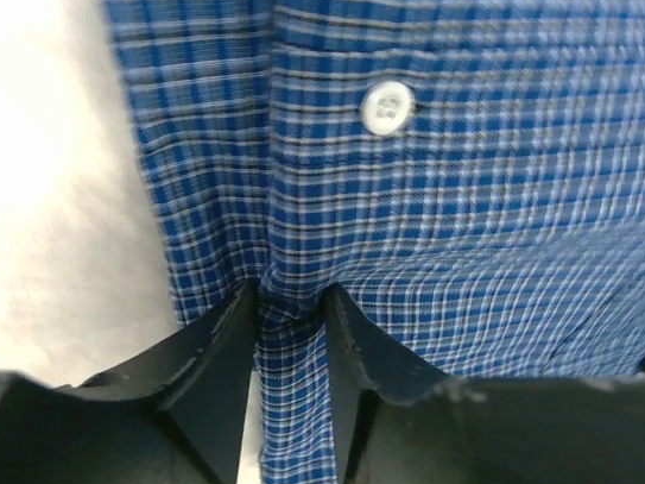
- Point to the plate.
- Not visible.
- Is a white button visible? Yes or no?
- Yes.
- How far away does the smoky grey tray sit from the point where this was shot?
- No smoky grey tray in this image.
